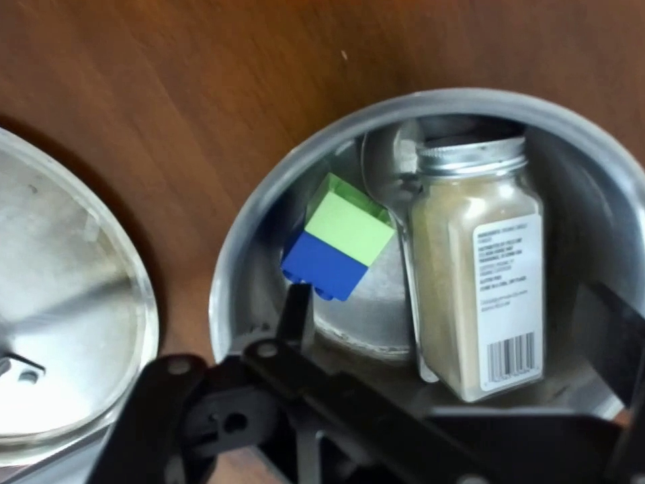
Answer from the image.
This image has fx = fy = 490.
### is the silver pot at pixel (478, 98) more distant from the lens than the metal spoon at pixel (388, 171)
no

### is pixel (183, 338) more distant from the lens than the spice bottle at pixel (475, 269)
yes

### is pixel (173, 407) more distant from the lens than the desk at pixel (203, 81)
no

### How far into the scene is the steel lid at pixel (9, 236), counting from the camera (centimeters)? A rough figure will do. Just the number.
23

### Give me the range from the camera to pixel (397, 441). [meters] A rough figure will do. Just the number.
0.08

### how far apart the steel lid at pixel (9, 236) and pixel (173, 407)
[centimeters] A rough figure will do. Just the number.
18

